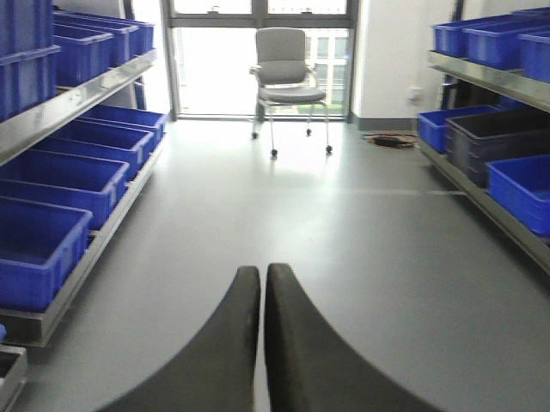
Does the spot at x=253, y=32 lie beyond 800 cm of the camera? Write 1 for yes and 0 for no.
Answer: 0
